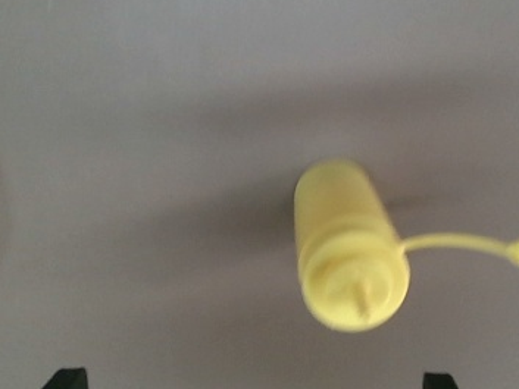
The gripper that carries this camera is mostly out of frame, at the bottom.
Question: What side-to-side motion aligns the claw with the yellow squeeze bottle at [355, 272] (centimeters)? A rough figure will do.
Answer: right 4 centimeters

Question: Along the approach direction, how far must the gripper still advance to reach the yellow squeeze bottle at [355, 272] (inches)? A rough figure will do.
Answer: 6 inches

